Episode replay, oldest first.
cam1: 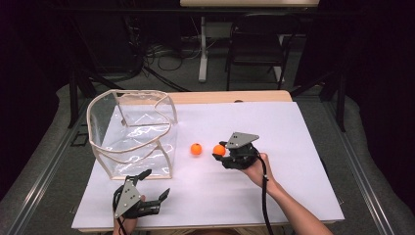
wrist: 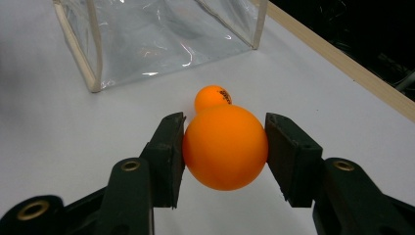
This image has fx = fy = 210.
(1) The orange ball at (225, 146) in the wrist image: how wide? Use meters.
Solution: About 0.035 metres, judging by the image.
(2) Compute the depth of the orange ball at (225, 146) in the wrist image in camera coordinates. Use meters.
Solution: Approximately 0.079 metres.
